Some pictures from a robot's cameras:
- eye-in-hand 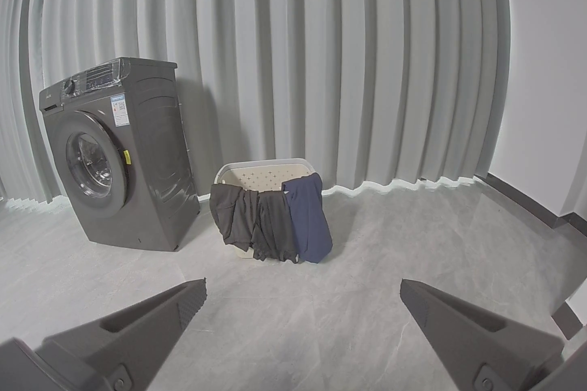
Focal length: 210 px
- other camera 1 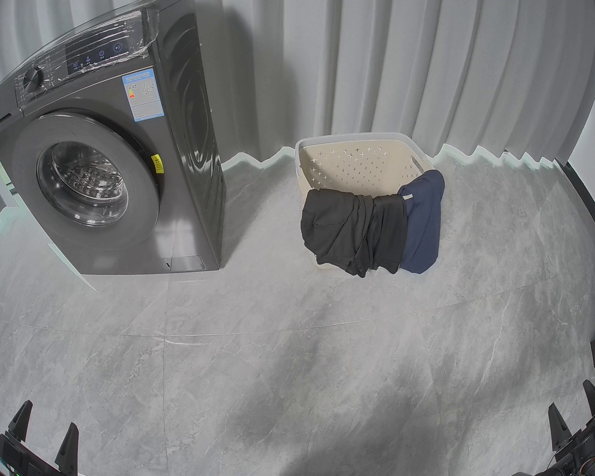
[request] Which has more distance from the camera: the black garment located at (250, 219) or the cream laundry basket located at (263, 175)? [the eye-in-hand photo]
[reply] The cream laundry basket, I'd say.
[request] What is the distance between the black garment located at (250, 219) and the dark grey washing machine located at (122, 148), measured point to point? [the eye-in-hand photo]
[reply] About 22.3 inches.
